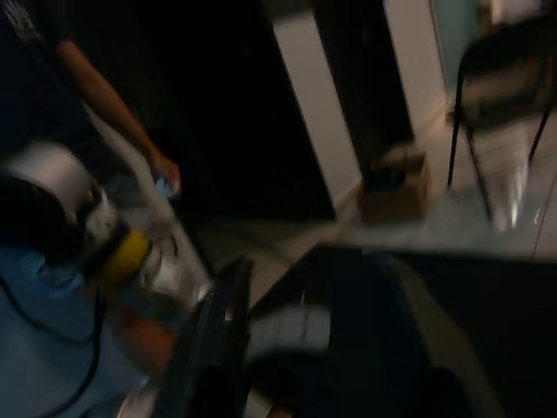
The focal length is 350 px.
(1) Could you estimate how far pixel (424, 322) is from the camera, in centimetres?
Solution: 7.7 centimetres
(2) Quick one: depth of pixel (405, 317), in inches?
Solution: 3.2 inches
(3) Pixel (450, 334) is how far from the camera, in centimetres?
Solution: 7.5 centimetres
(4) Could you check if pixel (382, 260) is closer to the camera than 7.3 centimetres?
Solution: no
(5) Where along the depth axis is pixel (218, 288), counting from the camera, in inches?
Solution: 3.7 inches
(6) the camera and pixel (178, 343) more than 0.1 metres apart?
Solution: no
